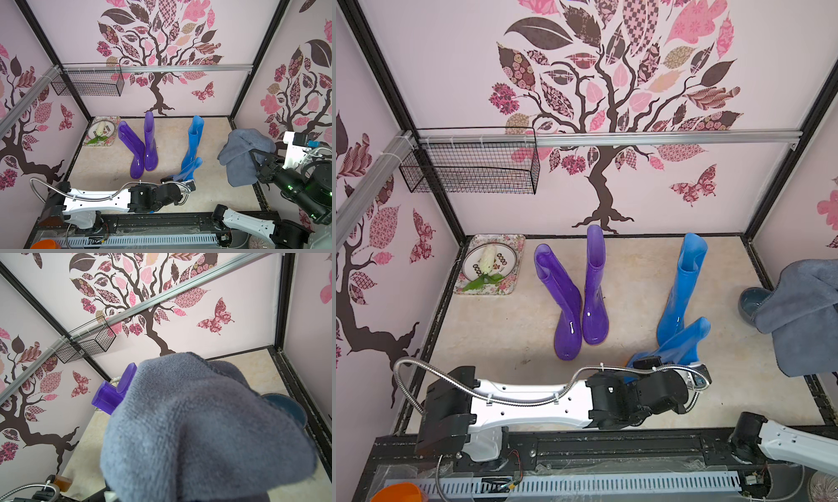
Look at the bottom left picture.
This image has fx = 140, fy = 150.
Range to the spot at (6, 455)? About 0.653 meters.
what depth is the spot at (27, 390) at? Close to 0.743 meters.
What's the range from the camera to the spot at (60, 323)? 0.893 meters.
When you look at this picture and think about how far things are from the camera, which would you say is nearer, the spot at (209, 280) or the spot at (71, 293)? The spot at (209, 280) is closer to the camera.
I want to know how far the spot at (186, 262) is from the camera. Roughly 0.589 meters from the viewpoint.
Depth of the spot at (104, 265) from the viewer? About 0.642 meters.
